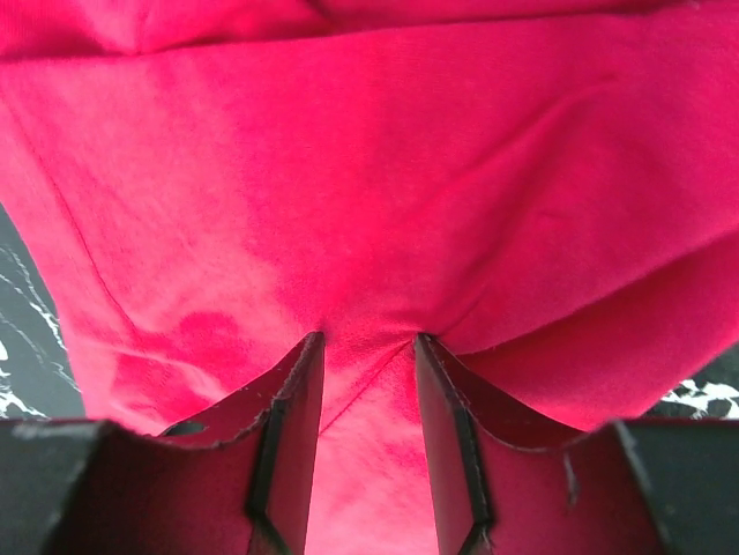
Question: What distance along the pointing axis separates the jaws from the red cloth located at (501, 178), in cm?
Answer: around 1.3cm

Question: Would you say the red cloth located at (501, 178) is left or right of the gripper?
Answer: right

